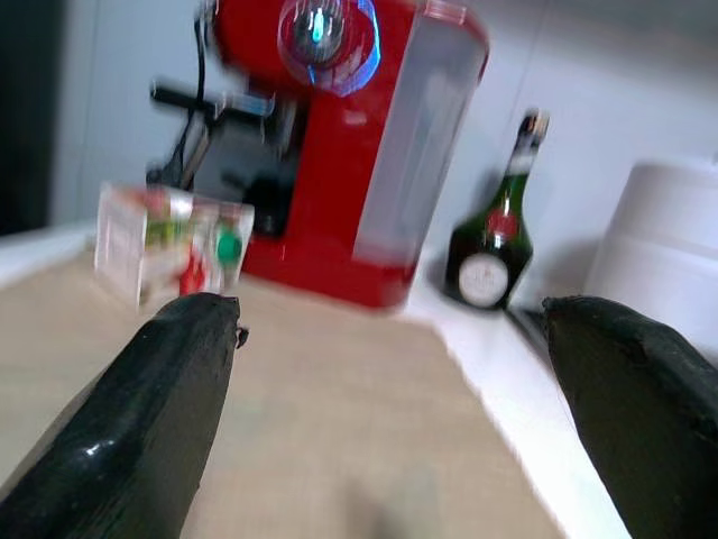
Prompt: Work out whether the carton at pixel (169,240) or point (515,354) is the more distant one. Return JSON.
Response: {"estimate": "point (515,354)"}

Prompt: What's the depth to point (347,245), in centimeters? Round it. Return JSON.
Response: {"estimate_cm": 43}

Prompt: Distance, the carton at pixel (169,240) to point (254,441), in centimeters? Round it. Return JSON.
Response: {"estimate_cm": 16}

Prompt: What's the depth of point (254,441) in this frame, in centimeters? Round it. Return JSON.
Response: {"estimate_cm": 22}

Prompt: How far is point (683,412) from where the picture was taken, in centimeters? Round it. Return JSON.
Response: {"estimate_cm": 6}

Prompt: Let me know the depth of point (34,271). Use centimeters. Round it. Return JSON.
Response: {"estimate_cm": 33}

Prompt: Work out how far point (277,44) is from the camera's viewpoint. Use centimeters. Round it. Return JSON.
Response: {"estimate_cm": 38}

Prompt: Need depth of point (171,317) from the camera. Use centimeters. Round it. Return JSON.
Response: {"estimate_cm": 8}

